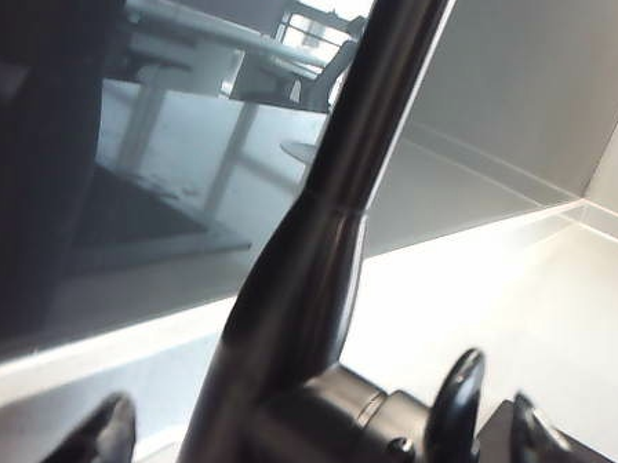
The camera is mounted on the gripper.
how much further does the gripper need to advance to be level with the lever seen at <455, 405>
2.1 cm
Sideways, where's the lever seen at <455, 405> compared to the fingertips?
2.4 cm to the right
